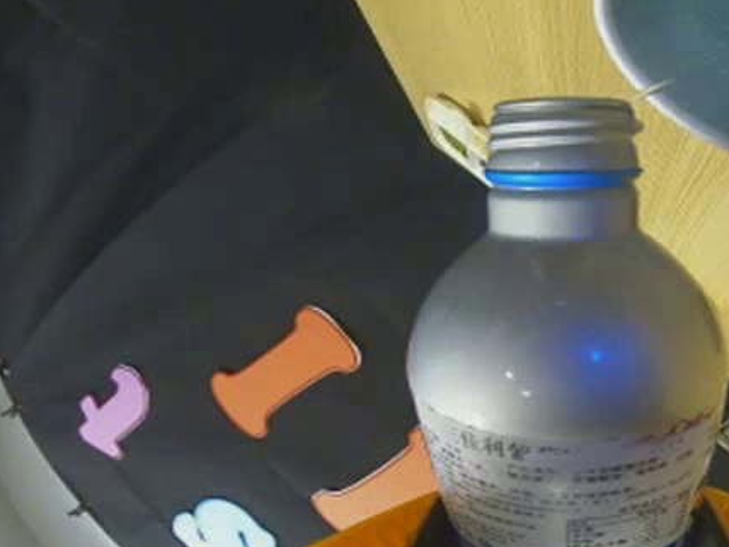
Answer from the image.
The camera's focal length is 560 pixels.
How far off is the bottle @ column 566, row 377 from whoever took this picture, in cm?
8.2

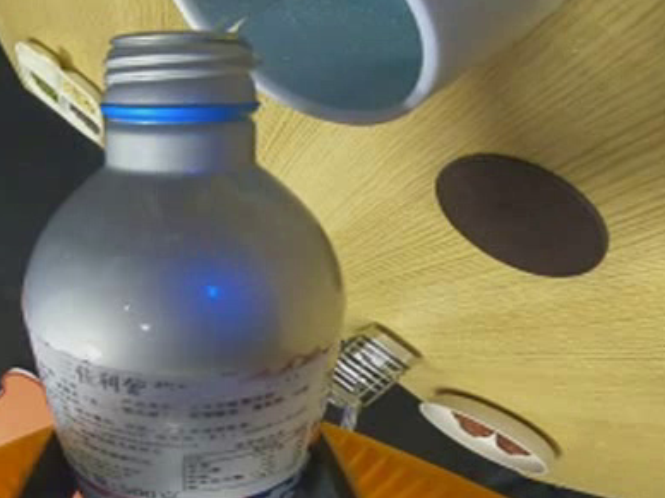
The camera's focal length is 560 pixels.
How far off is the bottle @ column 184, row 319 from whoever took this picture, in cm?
8.6

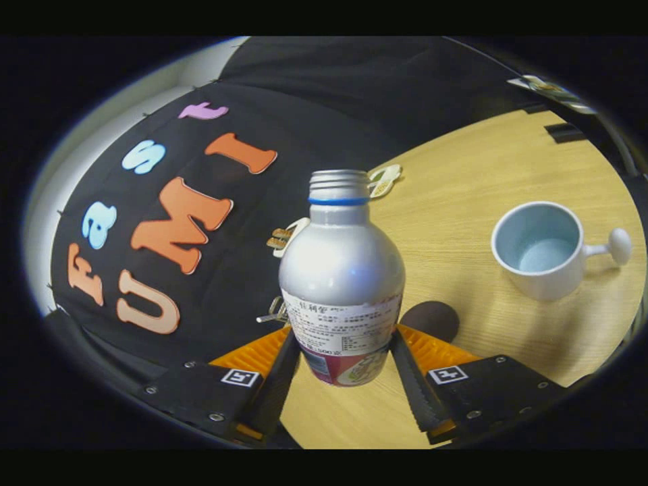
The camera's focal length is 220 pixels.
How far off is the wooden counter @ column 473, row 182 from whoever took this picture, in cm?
26.3

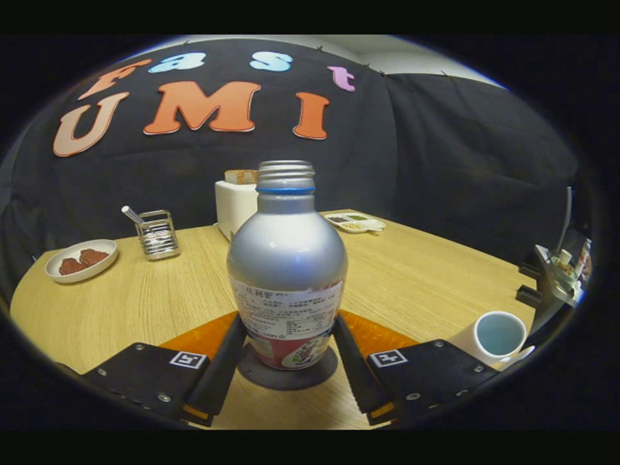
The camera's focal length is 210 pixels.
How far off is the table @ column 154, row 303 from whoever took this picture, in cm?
21.1

